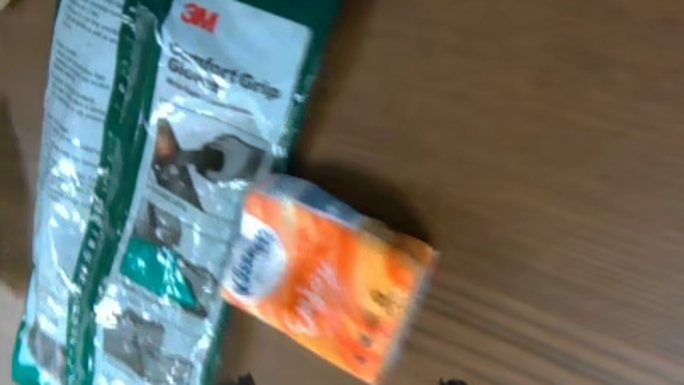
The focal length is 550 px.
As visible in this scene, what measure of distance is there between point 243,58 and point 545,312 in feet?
0.479

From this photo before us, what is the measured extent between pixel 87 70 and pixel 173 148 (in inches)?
2.10

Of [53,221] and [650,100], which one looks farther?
[53,221]

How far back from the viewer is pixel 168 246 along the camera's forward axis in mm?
242

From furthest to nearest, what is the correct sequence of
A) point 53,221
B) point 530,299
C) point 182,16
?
point 53,221, point 182,16, point 530,299

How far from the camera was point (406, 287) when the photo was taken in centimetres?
18.5

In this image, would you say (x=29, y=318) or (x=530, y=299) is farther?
(x=29, y=318)

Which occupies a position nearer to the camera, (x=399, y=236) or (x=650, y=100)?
(x=650, y=100)

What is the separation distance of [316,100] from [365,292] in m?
0.079

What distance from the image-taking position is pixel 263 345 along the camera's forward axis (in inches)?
9.97

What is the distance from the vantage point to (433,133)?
20.2 cm

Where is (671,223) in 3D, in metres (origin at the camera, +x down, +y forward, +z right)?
(0.010, 0.174, 0.104)

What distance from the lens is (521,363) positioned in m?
0.202

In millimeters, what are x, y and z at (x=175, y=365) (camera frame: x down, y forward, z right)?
(80, 251, -77)

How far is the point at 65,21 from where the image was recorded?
24.5 centimetres

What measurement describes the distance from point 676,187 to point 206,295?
18.3cm

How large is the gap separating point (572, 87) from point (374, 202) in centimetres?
8.2

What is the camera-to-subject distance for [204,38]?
0.217 m

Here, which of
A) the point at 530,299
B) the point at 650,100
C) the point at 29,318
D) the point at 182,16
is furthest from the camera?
the point at 29,318

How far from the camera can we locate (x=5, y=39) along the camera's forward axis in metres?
0.291

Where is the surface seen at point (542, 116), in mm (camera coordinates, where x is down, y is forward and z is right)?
(-25, 185, 67)

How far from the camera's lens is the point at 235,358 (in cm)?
26.3

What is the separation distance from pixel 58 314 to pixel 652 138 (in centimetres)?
27.6
